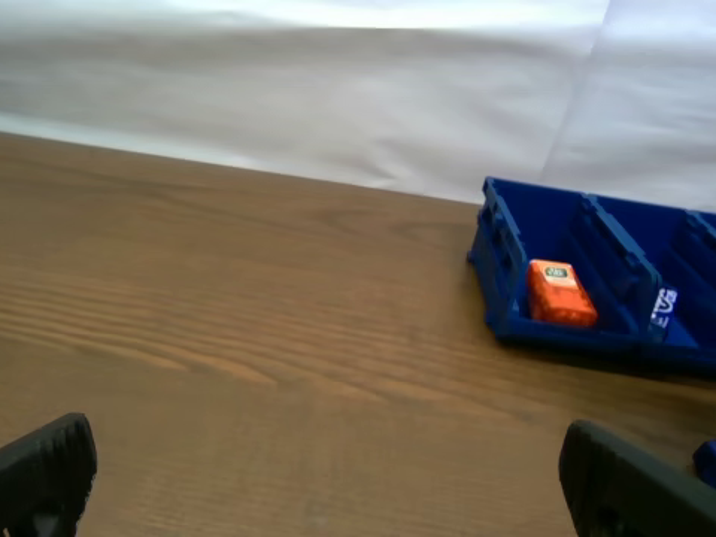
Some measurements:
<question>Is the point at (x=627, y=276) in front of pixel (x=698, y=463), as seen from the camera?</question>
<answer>no</answer>
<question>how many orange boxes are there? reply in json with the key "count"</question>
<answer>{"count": 1}</answer>
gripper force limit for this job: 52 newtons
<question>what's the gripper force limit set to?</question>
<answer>52 newtons</answer>
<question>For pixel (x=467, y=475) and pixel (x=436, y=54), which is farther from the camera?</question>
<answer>pixel (x=436, y=54)</answer>
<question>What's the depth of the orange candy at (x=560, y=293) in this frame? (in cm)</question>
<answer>38.9 cm</answer>
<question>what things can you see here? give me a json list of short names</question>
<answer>["blue bin with compartments", "orange tic tac box", "small dark blue item with white lettering", "wooden table", "white backdrop", "black gripper fingers", "blue object at the right edge"]</answer>
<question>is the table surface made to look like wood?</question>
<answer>yes, it has a brown wood grain</answer>
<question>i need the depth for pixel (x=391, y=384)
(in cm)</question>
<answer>33.8 cm</answer>
